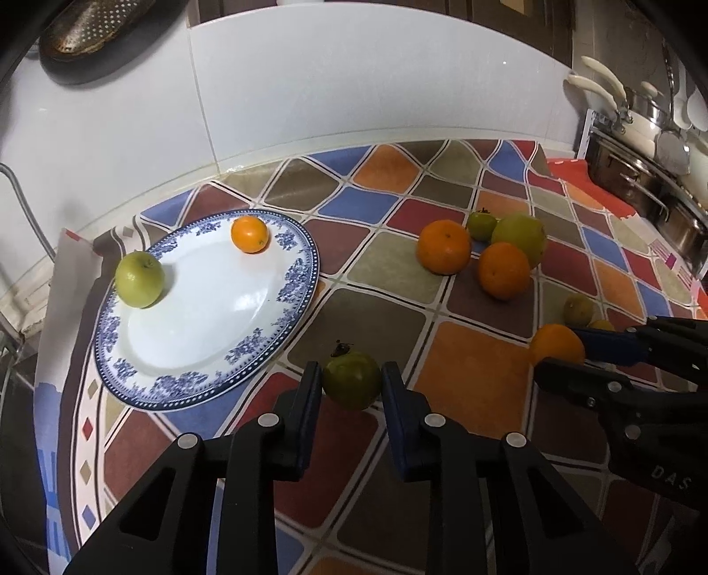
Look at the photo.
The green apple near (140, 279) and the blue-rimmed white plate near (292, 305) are 14 centimeters apart.
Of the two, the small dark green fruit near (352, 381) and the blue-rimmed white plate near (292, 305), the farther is the blue-rimmed white plate.
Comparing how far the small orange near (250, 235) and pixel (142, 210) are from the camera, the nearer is the small orange near (250, 235).
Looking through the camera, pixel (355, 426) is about 13 centimeters away.
